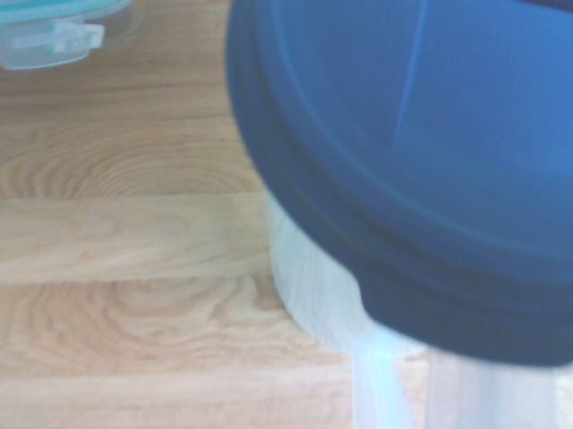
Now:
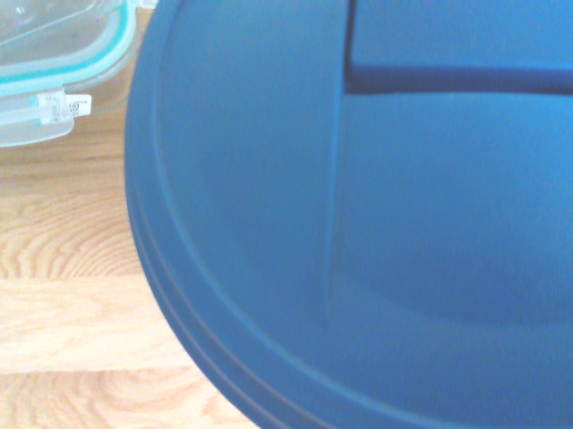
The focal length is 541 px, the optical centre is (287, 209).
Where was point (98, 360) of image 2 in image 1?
[111, 272]
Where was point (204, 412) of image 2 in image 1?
[212, 316]
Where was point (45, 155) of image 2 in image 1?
[56, 85]
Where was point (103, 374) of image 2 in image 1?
[116, 283]
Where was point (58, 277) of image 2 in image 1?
[71, 197]
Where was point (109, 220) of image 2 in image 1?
[119, 146]
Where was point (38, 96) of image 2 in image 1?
[54, 20]
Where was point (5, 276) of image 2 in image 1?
[20, 196]
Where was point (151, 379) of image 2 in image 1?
[162, 288]
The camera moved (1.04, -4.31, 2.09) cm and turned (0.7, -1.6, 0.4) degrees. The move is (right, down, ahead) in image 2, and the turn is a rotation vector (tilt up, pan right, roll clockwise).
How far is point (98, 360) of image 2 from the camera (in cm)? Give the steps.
In image 1: (111, 272)
Lens distortion: small
Without the rotation = (111, 272) rotated by (-0.7, 1.6, -0.4) degrees = (128, 279)
Parallax in y = 279 - 360 = -81 px
Pixels from centre = 279 - 209 = 70 px
Depth = (focal length * move down - pixels from centre * move ahead) / parallax = (541 * (-4.31) - 70 * 2.09) / (-81) = (-2331.71 - 146.3) / (-81) = -2478.01 / (-81) = 30.6 cm
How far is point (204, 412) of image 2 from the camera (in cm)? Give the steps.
In image 1: (212, 316)
Lens distortion: small
Without the rotation = (212, 316) rotated by (-0.7, 1.6, -0.4) degrees = (228, 323)
Parallax in y = 323 - 412 = -89 px
Pixels from centre = 323 - 209 = 114 px
Depth = (focal length * move down - pixels from centre * move ahead) / parallax = (541 * (-4.31) - 114 * 2.09) / (-89) = (-2331.71 - 238.26) / (-89) = -2569.97 / (-89) = 28.9 cm
